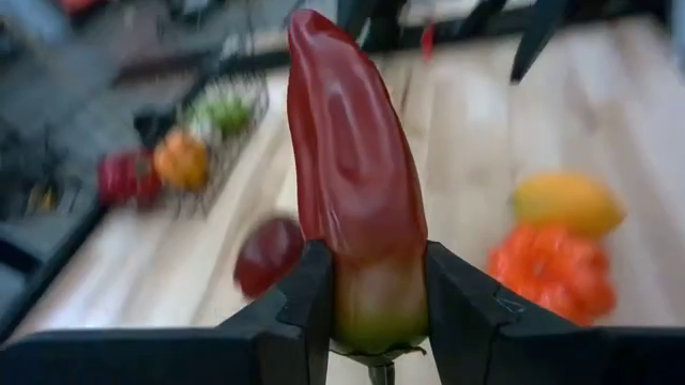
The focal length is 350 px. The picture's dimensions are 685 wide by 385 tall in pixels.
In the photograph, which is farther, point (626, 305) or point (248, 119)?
point (248, 119)

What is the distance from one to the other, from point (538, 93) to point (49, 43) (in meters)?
6.637

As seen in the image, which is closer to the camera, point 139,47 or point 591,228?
point 591,228

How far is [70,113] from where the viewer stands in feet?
10.302

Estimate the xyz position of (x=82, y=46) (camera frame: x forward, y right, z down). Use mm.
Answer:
(4400, -3371, -1916)

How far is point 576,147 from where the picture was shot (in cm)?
35.3

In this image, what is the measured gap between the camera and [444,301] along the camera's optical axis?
84 millimetres

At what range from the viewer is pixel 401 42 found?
0.574 m

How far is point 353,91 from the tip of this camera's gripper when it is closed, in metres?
0.053

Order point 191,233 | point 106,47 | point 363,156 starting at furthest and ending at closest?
point 106,47 → point 191,233 → point 363,156

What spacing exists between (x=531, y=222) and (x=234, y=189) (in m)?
0.349

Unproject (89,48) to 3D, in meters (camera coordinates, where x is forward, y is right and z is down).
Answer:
(4.253, -3.179, -1.826)

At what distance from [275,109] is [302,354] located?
0.534 metres

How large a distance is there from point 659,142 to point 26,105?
4.825 meters

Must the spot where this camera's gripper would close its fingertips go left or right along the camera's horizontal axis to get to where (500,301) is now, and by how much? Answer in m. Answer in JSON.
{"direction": "right", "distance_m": 0.020}

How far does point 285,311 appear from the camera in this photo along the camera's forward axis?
0.064 m

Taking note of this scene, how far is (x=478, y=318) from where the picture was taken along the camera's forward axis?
0.067 metres

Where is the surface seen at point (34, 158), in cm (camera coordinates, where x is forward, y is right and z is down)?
(266.6, -241.6, -28.7)

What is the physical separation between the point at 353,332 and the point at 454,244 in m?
0.249

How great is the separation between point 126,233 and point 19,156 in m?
3.099

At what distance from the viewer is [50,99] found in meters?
3.446

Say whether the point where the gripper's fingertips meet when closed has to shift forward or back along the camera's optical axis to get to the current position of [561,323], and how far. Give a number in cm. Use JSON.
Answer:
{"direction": "back", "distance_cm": 4.9}

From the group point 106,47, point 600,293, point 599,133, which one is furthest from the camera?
point 106,47

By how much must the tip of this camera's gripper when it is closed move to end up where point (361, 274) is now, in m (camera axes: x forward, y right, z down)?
(-0.016, -0.006, 0.002)

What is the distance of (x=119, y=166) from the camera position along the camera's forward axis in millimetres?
445

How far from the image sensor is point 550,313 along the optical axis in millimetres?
63

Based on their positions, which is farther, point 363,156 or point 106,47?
point 106,47
